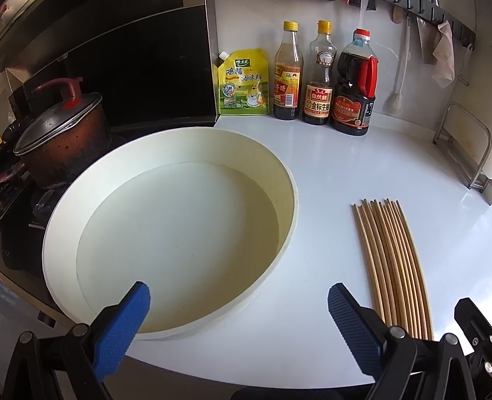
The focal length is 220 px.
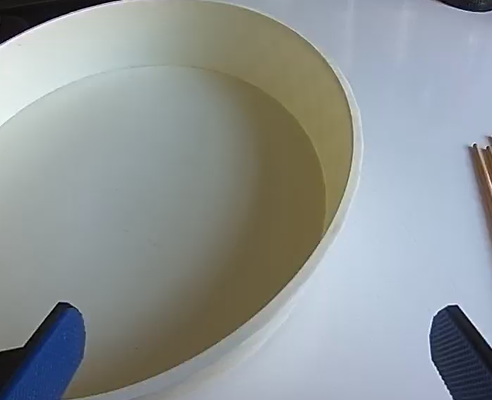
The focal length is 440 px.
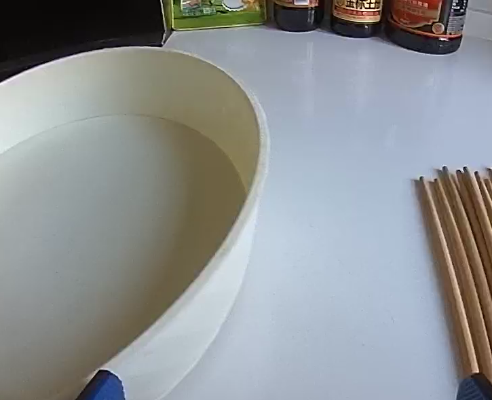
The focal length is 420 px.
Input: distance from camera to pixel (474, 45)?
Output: Estimated at 18.7 inches.
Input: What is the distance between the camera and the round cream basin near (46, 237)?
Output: About 9.4 inches.
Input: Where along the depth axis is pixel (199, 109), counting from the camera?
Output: Approximately 11.3 inches.
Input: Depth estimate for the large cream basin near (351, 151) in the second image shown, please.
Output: Looks like 7.4 inches.
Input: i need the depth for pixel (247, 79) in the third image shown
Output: I'd estimate 16.1 inches.
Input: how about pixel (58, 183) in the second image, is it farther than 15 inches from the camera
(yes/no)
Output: no
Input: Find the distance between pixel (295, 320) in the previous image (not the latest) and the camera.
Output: It's roughly 8.8 inches from the lens.
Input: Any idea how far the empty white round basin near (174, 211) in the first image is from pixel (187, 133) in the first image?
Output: Straight line: 4.8 inches.
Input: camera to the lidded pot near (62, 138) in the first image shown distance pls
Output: I'd estimate 9.2 inches.
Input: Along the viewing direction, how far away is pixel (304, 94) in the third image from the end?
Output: 19.1 inches from the camera.
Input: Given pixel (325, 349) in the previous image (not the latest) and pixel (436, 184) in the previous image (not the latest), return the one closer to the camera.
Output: Pixel (325, 349) in the previous image (not the latest), it seems.
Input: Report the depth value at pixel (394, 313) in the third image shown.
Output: Close to 8.3 inches.
